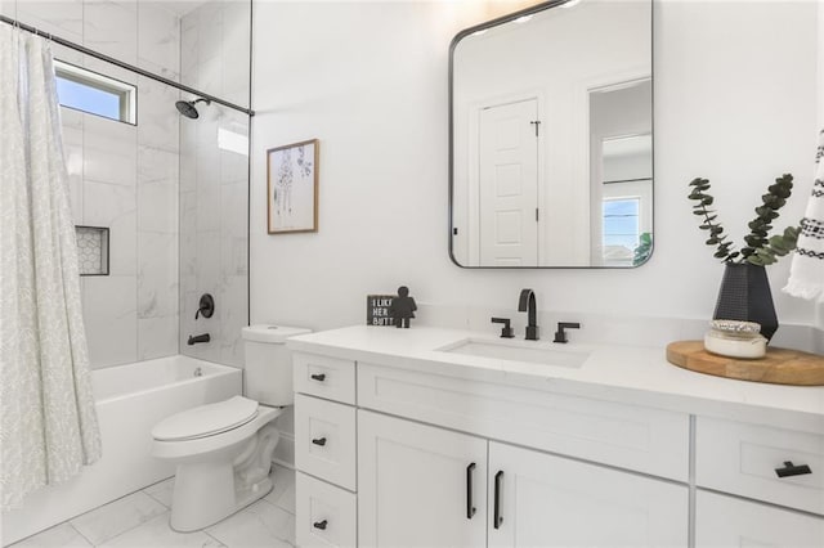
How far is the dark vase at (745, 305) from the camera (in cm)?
103.8
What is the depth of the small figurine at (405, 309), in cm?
168.7
